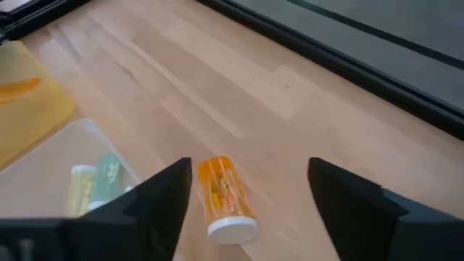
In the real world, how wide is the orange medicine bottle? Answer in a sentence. Edge to edge, the orange medicine bottle spans 1.5 inches.
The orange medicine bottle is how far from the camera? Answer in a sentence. The orange medicine bottle has a depth from the camera of 8.4 inches.
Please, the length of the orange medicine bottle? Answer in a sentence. In real life, the orange medicine bottle is about 3.3 inches long.
